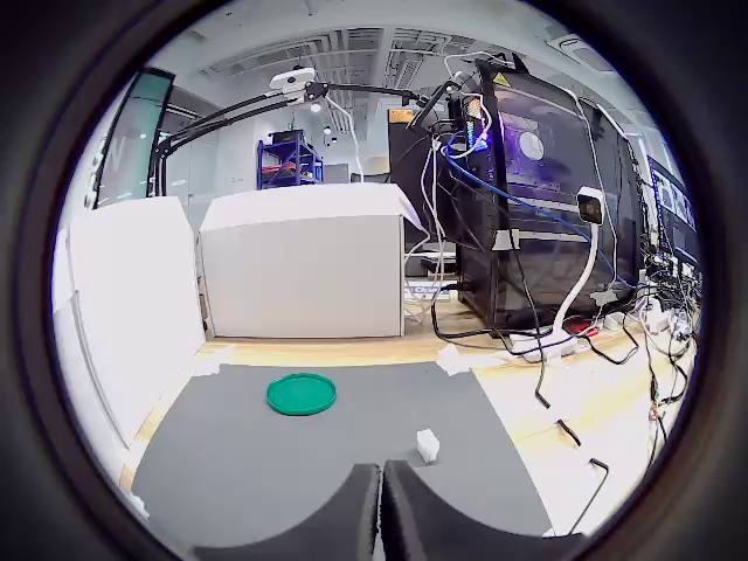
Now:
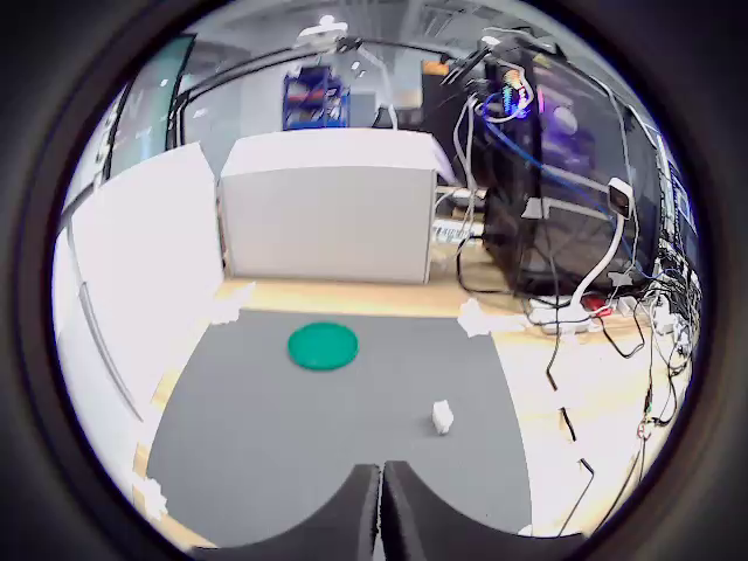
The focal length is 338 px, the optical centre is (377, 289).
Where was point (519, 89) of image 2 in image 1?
[481, 118]
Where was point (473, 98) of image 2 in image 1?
[438, 141]
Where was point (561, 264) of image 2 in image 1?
[538, 300]
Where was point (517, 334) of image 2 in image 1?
[499, 368]
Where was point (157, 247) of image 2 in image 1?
[140, 290]
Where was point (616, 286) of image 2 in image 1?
[600, 306]
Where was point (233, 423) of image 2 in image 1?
[214, 458]
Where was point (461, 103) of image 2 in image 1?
[426, 149]
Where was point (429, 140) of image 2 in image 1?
[395, 189]
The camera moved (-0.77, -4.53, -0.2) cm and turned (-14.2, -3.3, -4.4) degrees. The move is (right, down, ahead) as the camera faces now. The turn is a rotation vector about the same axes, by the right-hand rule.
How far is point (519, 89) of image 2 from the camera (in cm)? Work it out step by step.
Match in image 1: (481, 118)
Lens distortion: too large to triangulate
Estimated depth ~ 34.7 cm
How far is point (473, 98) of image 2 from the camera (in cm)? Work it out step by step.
Match in image 1: (438, 141)
Lens distortion: too large to triangulate
Estimated depth ~ 46.3 cm
